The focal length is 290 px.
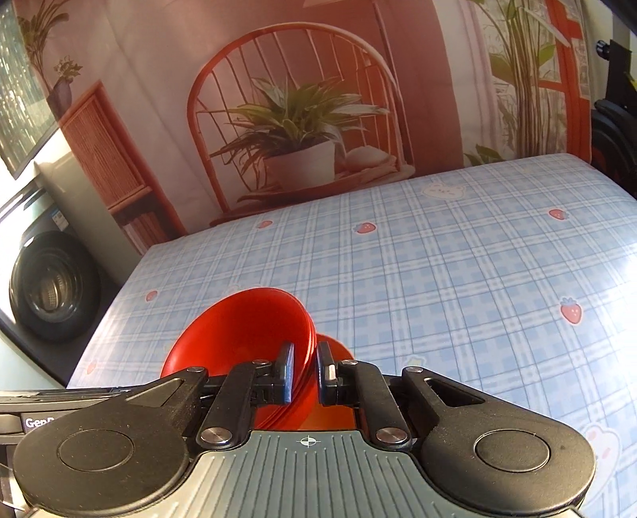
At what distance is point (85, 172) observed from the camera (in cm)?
57.4

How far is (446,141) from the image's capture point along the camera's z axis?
506mm

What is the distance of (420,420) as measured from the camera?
70mm

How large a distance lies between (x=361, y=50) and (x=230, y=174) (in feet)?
1.179

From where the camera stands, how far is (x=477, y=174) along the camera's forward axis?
40.3 cm

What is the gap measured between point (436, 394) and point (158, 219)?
2.391 ft

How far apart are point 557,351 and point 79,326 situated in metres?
1.501

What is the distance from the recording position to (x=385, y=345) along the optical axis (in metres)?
0.254

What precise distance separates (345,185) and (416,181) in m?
0.171

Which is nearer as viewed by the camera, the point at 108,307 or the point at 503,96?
the point at 503,96

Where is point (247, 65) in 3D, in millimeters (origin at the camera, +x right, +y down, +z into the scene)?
(-102, -378, 427)

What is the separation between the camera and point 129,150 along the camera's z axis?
0.536m

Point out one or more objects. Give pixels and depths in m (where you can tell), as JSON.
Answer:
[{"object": "red bowls", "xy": [243, 335], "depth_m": 0.202}, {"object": "orange plate", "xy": [339, 351]}, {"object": "washing machine", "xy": [52, 287], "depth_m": 1.034}]

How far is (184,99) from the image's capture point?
0.469 meters

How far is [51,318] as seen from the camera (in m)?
0.930

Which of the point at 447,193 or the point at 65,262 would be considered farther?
the point at 65,262

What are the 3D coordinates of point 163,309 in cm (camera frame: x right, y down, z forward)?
(-21.3, 4.6, 41.5)
